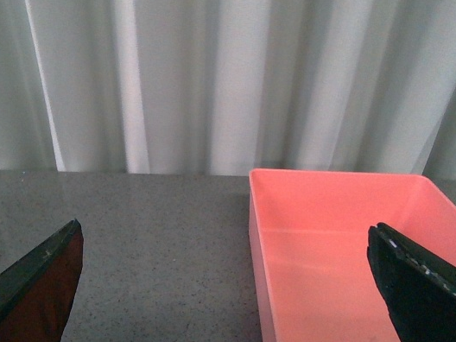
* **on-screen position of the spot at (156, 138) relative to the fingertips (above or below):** above
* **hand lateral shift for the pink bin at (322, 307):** 15.0 centimeters right
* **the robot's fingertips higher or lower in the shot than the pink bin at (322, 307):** higher
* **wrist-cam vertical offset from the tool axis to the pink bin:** 29.8 centimeters down
